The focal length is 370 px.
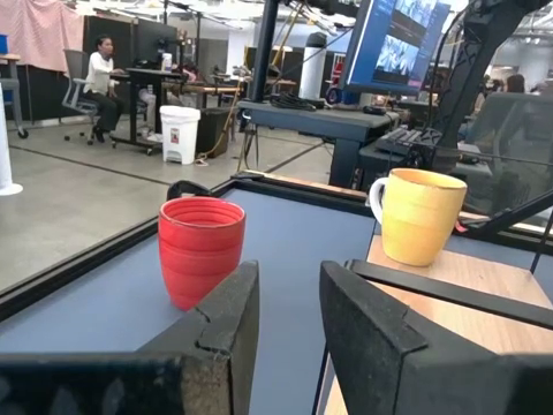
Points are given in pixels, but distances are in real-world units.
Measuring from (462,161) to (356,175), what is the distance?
310 mm

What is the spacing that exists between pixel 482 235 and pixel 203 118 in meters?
3.376

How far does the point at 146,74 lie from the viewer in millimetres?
3494

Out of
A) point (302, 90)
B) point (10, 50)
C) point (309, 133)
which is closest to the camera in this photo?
point (309, 133)

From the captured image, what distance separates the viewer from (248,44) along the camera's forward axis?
166.45 inches

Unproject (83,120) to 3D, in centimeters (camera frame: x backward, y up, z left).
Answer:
(-485.1, 116.5, 258.9)

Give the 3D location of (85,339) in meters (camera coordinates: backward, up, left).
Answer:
(-0.333, -0.122, 0.176)

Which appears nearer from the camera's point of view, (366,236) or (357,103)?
(366,236)

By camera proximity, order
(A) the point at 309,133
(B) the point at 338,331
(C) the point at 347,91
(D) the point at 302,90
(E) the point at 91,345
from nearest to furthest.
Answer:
(B) the point at 338,331, (E) the point at 91,345, (C) the point at 347,91, (A) the point at 309,133, (D) the point at 302,90

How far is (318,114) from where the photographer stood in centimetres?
112.9

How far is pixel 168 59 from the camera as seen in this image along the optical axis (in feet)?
11.722

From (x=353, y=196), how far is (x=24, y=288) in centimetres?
61.3

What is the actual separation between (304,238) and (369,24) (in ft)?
2.083

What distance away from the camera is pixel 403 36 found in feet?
3.678

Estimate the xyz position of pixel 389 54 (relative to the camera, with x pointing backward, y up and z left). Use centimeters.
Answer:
(-109.0, 43.9, -32.4)

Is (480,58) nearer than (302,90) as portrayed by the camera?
Yes

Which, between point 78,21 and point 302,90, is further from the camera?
point 78,21

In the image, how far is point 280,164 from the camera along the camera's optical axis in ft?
11.301

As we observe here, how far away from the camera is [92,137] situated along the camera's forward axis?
395.7 centimetres

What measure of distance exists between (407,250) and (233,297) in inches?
16.38

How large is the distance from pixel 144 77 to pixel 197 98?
79.6 centimetres

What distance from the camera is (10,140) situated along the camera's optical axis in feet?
12.479

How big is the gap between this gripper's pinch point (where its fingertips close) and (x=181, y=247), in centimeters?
26.2

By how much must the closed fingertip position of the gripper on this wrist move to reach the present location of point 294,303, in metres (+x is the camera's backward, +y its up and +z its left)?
(-0.320, -0.091, -0.016)

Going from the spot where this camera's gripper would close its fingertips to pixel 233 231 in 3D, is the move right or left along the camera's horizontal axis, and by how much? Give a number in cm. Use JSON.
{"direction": "left", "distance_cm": 4.7}

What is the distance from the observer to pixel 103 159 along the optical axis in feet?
11.617

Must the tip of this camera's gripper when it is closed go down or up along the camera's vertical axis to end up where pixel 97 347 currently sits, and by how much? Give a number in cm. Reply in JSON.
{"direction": "down", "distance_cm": 10.6}
